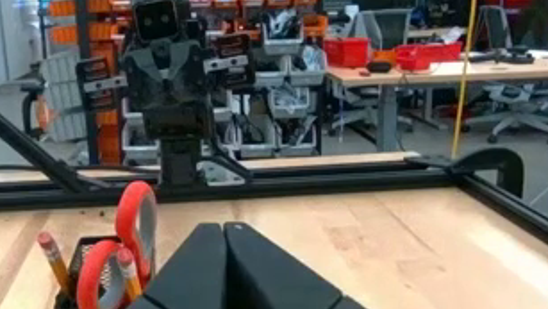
How much farther point (500, 138) is than point (318, 108) from the camera: one hundred fifty-four centimetres.
Point (307, 122) lies at roughly two hundred fifty-four centimetres from the camera.
Between point (438, 16) and point (266, 41), the nearer to the camera turns out to be point (266, 41).
The z-distance from the camera to point (293, 81) is two hundred thirty-seven centimetres.
Along the camera's viewing axis, point (0, 0) is four hundred eighty-nine centimetres out.
The estimated distance from point (307, 122) to point (438, 16) is two hundred sixty-two centimetres.
Point (0, 0) and point (500, 138) are four hundred twenty-two centimetres apart.
